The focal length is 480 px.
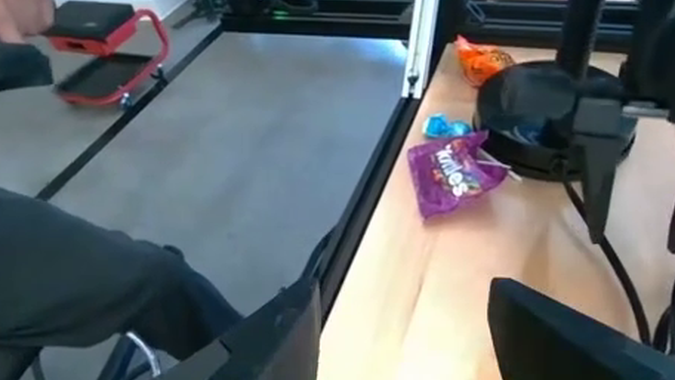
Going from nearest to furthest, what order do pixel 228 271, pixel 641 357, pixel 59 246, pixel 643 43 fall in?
pixel 641 357, pixel 643 43, pixel 59 246, pixel 228 271

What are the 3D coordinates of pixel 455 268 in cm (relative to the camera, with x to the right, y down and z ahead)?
(7.8, 5.2, 30.9)

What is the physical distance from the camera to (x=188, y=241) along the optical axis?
5.022 feet

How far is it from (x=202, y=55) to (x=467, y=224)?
232.6cm

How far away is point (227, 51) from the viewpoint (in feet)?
7.968

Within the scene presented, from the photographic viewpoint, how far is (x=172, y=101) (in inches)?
84.83

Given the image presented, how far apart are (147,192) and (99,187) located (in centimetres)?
20.7

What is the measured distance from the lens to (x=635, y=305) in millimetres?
265

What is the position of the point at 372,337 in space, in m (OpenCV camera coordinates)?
(0.021, 0.089, 0.282)

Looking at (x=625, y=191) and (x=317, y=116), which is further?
(x=317, y=116)

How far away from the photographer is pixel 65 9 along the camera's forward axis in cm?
214.3

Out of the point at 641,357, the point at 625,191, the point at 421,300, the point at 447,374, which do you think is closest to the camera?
the point at 641,357

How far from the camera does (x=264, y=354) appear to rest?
0.227 feet

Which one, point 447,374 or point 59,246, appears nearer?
point 447,374

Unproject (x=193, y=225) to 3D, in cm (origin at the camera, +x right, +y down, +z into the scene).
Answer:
(-46.3, 11.6, 157.7)

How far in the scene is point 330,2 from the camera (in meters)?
0.586

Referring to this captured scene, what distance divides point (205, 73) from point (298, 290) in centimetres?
235.3

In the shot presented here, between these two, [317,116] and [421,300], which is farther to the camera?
[317,116]

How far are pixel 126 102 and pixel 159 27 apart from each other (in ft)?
1.275

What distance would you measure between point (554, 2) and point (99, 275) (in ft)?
2.004

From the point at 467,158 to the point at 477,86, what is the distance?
0.392ft

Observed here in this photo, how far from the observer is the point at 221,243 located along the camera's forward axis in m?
1.502

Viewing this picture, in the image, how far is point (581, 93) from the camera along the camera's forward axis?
0.778 feet
